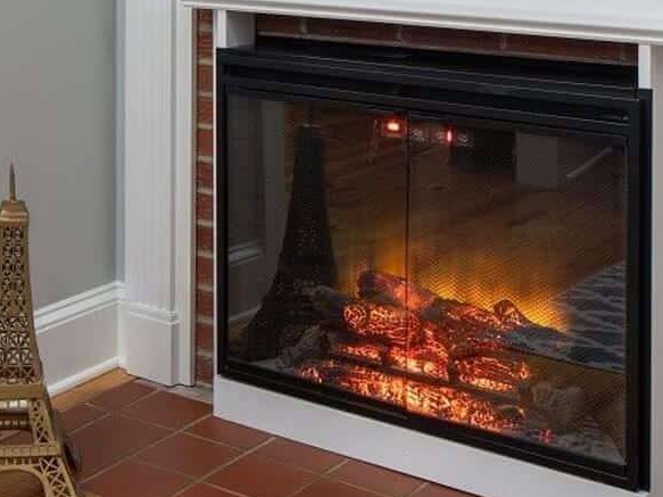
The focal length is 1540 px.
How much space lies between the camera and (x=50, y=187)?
3.25 m

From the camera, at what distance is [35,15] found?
3144 millimetres

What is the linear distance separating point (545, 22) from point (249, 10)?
0.65 m

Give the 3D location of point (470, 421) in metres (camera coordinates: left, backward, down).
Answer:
(-0.24, -2.93, 0.31)

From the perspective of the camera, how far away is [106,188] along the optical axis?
11.3ft

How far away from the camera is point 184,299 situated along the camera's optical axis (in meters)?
3.41

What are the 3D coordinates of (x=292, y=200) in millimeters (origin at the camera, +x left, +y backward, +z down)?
(78, -3099, -95)

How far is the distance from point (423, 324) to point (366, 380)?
0.55ft

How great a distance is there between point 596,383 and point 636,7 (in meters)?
0.65

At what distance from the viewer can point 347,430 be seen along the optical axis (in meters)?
3.08

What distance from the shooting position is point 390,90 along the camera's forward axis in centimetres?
289

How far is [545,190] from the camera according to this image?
2798mm

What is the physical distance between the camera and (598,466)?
277cm

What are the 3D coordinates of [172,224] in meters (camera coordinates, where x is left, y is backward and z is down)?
(0.35, -3.39, -0.05)

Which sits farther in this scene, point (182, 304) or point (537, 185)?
point (182, 304)

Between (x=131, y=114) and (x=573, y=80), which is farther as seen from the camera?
(x=131, y=114)

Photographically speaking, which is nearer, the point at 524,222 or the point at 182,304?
the point at 524,222

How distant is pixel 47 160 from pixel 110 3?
408 millimetres

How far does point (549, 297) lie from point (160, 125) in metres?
0.97

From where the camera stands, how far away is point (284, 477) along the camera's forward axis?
2.98m

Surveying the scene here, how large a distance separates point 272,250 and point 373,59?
1.48ft
